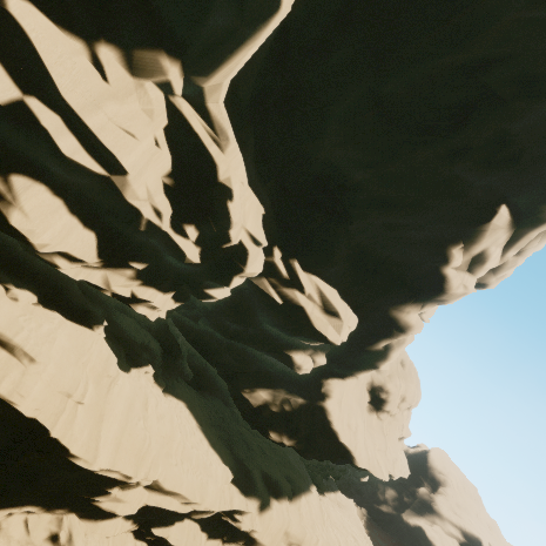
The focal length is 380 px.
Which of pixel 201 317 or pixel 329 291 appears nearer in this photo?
pixel 329 291

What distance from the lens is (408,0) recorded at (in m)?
14.1

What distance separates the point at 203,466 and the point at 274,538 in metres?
7.62

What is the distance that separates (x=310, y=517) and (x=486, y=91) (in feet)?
87.8

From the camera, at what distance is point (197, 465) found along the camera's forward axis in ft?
60.5

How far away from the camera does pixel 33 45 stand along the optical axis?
274 inches

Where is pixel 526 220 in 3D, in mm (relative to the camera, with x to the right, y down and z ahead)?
(14901, -3059, 21834)

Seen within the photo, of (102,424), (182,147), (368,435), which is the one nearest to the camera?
(182,147)

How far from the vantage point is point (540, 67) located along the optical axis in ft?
52.6

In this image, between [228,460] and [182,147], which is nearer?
[182,147]

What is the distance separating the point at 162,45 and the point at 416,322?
2074 centimetres

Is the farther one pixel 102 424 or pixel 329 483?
pixel 329 483

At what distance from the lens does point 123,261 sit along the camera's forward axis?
40.6 ft

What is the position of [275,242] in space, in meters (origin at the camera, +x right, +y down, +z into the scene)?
(0.13, -1.40, 17.79)

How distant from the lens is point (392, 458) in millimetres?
26695

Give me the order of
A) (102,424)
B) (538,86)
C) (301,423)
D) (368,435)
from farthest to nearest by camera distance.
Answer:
(368,435) → (301,423) → (538,86) → (102,424)

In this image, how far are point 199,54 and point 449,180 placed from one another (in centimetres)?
1442

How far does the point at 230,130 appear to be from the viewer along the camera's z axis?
11.6 meters

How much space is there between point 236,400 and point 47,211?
18740 millimetres

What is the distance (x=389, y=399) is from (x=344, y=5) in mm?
26163

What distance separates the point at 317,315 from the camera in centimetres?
1852

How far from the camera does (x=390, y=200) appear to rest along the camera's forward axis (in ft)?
64.1

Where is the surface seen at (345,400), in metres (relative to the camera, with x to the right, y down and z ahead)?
(5.04, 8.87, 25.45)
